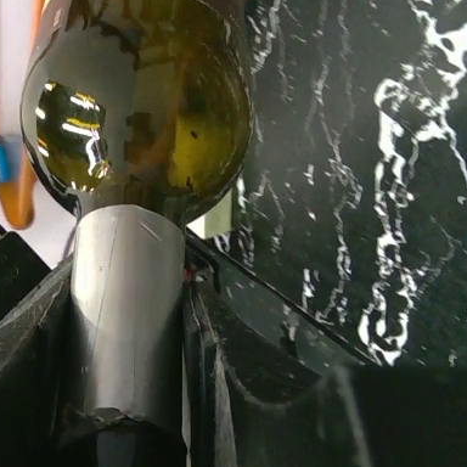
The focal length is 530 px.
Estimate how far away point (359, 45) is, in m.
0.337
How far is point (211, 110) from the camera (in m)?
0.141
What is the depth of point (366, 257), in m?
0.386
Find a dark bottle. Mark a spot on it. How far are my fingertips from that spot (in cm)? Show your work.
Where the fingertips would meet: at (129, 289), depth ~ 14.9 cm
Dark bottle: at (136, 99), depth ~ 13.6 cm
Forward = object depth - fingertip depth = 13.6 - 14.9 = -1.3 cm
Right of the fingertips ~ 0.2 cm
Down from the fingertips ~ -5.0 cm
Total distance = sqrt(forward**2 + right**2 + down**2) = sqrt((-1.3)**2 + 0.2**2 + (-5.0)**2) = 5.2 cm
